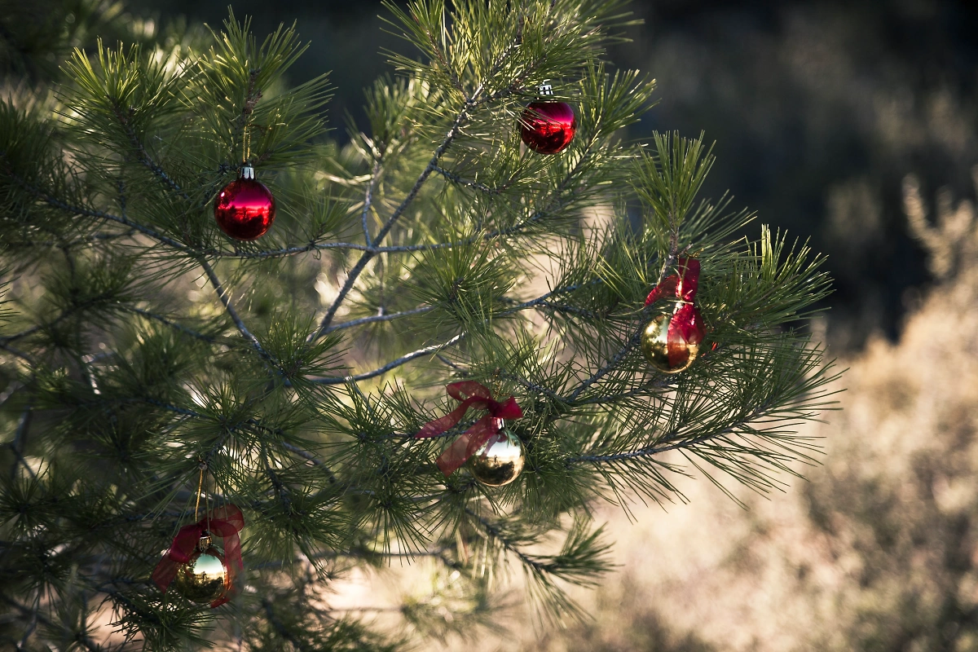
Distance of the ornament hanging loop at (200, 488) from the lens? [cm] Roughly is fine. 96 cm or so.
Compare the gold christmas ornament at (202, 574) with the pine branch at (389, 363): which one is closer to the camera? It looks like the gold christmas ornament is nearer.
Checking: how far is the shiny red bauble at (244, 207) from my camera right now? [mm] I'd say 987 mm.
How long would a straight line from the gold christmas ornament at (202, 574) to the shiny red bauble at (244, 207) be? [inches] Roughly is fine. approx 14 in
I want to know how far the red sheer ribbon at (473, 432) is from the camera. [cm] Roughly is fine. That's 97 cm.
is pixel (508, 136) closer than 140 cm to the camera Yes
